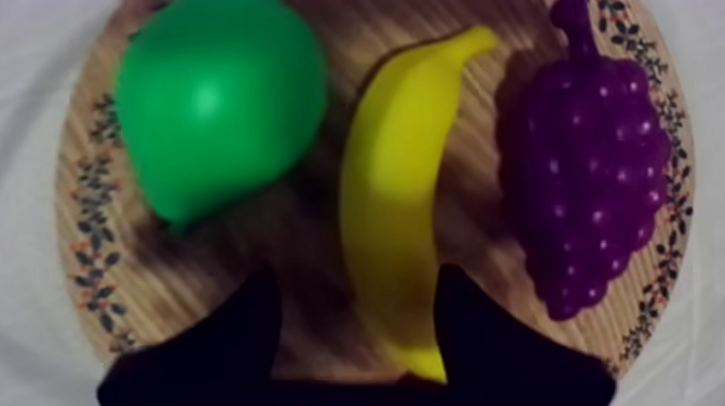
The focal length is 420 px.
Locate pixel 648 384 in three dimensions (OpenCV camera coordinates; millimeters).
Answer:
(186, 122, 220)

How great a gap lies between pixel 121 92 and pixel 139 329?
107 mm

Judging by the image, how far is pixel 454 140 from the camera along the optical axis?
0.16 metres

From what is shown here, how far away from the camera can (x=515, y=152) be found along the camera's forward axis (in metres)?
0.15

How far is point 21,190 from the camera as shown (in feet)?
0.46

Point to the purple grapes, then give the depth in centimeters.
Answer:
(591, 162), 12.5 centimeters

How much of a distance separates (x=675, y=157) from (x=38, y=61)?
11.82 inches

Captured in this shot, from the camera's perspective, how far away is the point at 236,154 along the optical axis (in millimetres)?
105

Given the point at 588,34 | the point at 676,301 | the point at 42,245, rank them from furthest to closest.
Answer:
the point at 676,301 > the point at 42,245 > the point at 588,34

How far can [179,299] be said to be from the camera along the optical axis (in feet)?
0.52

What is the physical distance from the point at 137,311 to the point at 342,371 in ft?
0.31

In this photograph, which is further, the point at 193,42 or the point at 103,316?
the point at 103,316

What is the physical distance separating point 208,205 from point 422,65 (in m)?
0.08

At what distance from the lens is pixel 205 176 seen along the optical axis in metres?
0.11

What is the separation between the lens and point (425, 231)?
0.14 meters

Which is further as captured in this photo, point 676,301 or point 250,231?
point 676,301

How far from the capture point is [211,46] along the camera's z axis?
0.09 m

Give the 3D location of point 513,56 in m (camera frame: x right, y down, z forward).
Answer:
(0.057, -0.060, 0.157)

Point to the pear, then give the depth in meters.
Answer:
[216,103], 0.096 meters

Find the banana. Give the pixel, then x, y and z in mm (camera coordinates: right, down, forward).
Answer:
(394, 206), at (6, 1, 131)
